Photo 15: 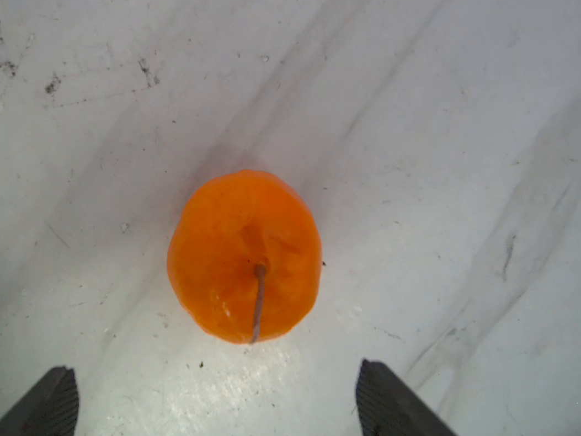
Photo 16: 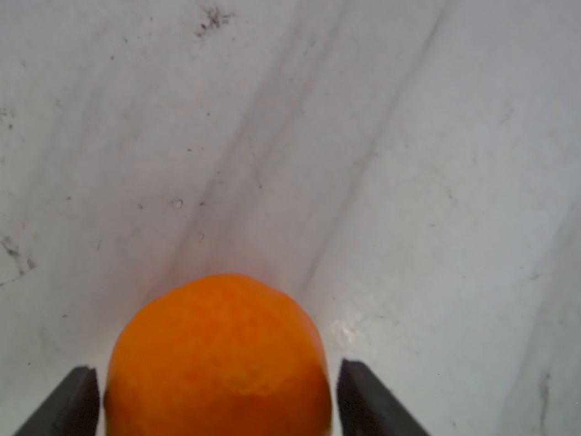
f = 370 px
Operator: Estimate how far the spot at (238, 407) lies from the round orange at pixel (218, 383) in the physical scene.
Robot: ~0.006m.
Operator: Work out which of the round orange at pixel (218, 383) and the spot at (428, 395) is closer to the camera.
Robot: The round orange at pixel (218, 383).
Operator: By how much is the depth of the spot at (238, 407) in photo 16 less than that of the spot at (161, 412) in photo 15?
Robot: 0.087m.
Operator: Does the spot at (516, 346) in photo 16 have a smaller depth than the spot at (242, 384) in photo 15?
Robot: Yes.
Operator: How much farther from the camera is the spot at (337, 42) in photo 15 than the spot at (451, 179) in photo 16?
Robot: 0.031m.
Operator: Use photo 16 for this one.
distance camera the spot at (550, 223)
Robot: ~0.152m.
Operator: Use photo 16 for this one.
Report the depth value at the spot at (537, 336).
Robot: ~0.154m.
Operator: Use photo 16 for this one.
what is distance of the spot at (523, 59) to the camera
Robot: ~0.144m.
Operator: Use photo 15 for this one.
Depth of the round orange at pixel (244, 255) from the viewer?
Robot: ~0.130m.
